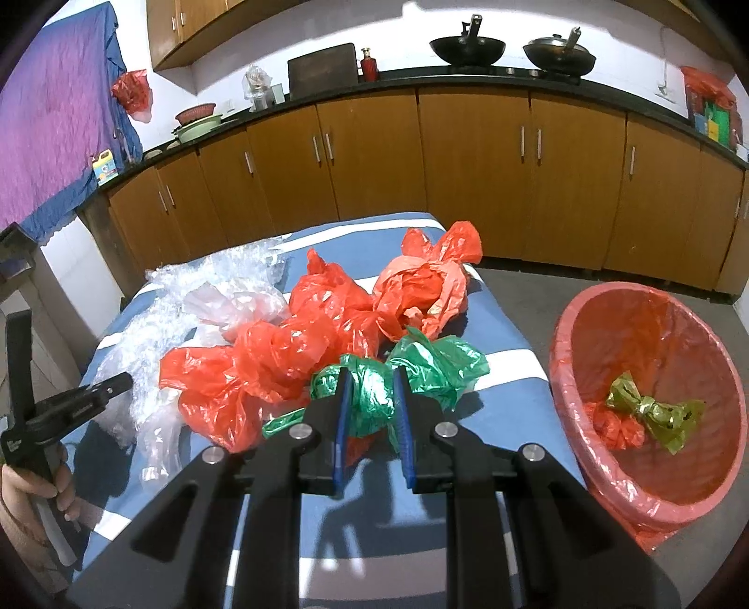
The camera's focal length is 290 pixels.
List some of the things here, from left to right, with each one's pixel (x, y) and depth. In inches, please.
red plastic basket: [188, 115]; 49.7 in
clear plastic bag: [205, 267]; 11.8 in
red plastic bag: [213, 402]; 6.0 in
clear plastic bag: [227, 306]; 7.1 in
clear plastic bag: [255, 80]; 43.9 in
red plastic bag: [275, 364]; 5.6 in
red plastic bag: [326, 289]; 8.2 in
dark cutting board: [328, 69]; 45.1 in
red bottle: [369, 66]; 42.1 in
red plastic bag: [424, 287]; 7.8 in

